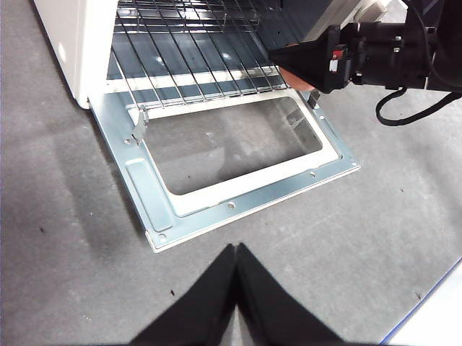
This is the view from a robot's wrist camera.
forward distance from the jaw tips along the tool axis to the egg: 307mm
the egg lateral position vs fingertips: Right: 68mm
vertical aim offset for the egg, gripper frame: Up: 41mm
